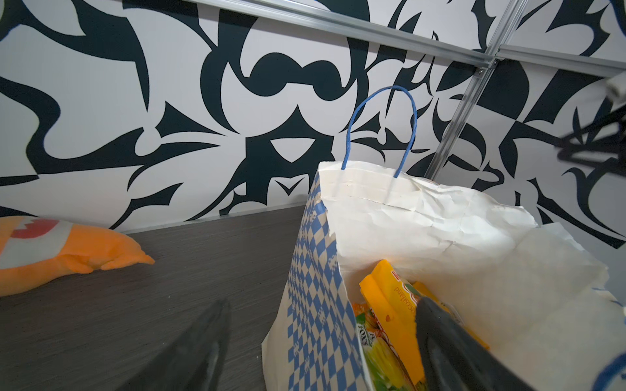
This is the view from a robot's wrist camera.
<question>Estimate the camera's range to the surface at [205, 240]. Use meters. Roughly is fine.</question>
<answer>0.46</answer>
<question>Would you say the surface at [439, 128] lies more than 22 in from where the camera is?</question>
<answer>yes</answer>
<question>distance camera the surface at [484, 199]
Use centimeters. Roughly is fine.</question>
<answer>28</answer>
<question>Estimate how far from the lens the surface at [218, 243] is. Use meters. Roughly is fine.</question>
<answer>0.46</answer>
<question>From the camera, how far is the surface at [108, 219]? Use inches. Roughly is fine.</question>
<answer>17</answer>
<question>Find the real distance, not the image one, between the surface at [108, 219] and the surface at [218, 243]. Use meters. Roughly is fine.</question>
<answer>0.22</answer>
